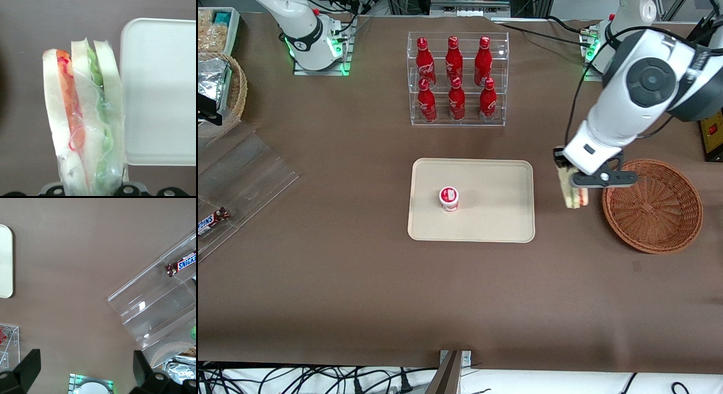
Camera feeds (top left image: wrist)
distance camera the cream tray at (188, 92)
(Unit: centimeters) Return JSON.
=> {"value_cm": 41.8}
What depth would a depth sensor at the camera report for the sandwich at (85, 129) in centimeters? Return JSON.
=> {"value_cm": 12.7}
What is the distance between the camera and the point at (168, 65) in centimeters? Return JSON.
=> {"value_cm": 40.7}
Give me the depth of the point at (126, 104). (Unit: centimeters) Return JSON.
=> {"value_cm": 42.4}
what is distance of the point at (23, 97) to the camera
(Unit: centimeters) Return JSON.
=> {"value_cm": 43.0}
